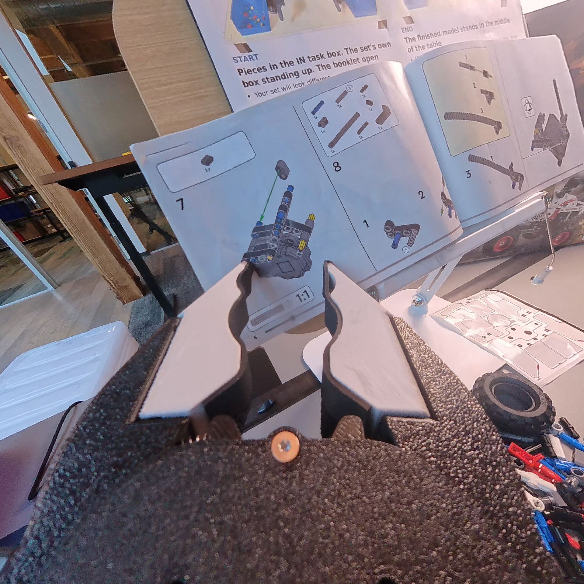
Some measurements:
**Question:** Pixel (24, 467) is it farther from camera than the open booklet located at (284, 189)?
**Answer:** Yes

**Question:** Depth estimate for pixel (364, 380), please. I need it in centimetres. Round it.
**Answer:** 7 cm

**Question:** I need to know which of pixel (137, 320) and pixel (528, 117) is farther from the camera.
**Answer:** Pixel (137, 320)

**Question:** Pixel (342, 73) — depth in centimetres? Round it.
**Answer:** 15 cm

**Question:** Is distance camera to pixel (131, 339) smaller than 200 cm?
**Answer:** Yes

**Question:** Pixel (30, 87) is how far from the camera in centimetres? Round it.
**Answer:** 230 cm

